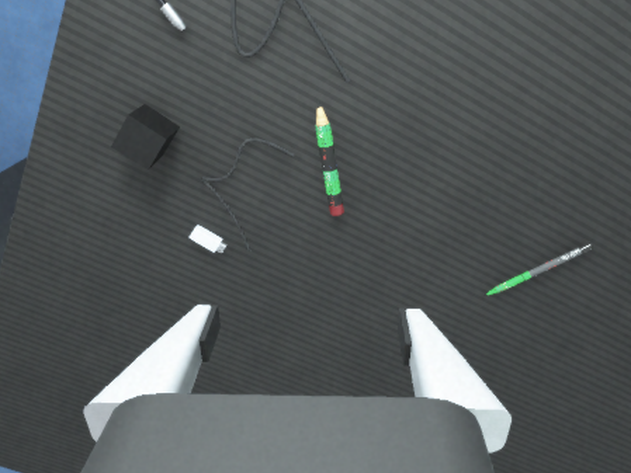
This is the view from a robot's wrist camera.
Input: How far from the marker located at (329,162) is the pen located at (541,268), in cm? Return JSON.
Output: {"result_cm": 26.3}
Input: So which is further, the point at (132,289) or the block located at (145,136)? Return JSON.
Output: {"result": "point at (132,289)"}
Input: Which is further into the scene, the plug located at (170,13) or the point at (364,214)? Return JSON.
Output: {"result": "point at (364,214)"}
Input: What's the distance to the marker located at (329,162) from the camera position, in cm? Return JSON.
Output: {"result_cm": 43.7}
Input: Could you check which is nearer to the camera, the pen located at (541,268) or the point at (69,10)? Return JSON.
Output: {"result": "point at (69,10)"}
Input: What's the distance to the point at (17,308) from the camera position, in cm? Return JSON.
Output: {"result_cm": 57.7}
